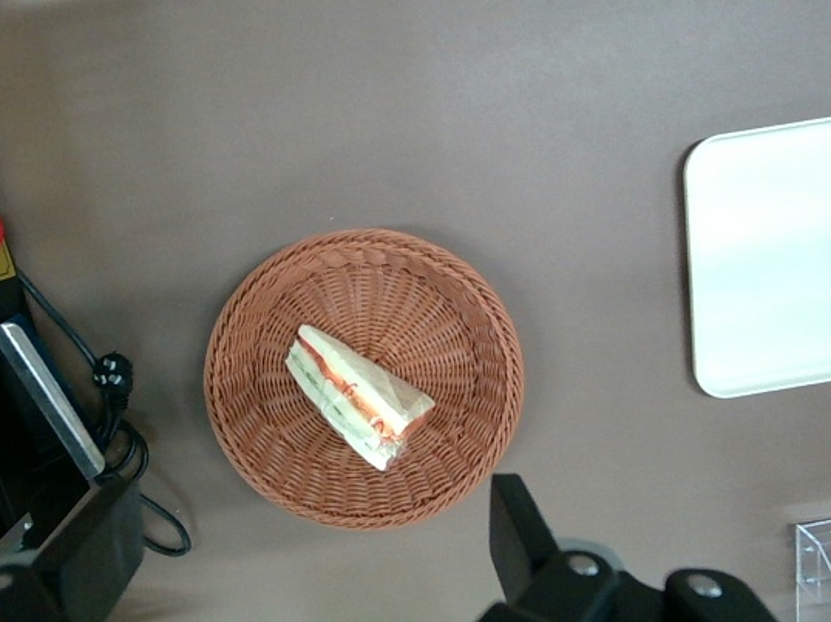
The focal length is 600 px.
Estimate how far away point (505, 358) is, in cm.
54.7
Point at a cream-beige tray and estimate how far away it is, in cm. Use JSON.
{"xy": [791, 256], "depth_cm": 58.8}
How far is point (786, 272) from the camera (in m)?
0.591
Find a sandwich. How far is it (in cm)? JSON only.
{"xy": [356, 395], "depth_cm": 50.9}
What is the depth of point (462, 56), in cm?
54.3
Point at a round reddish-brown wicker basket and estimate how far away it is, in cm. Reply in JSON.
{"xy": [267, 420], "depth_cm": 59.6}
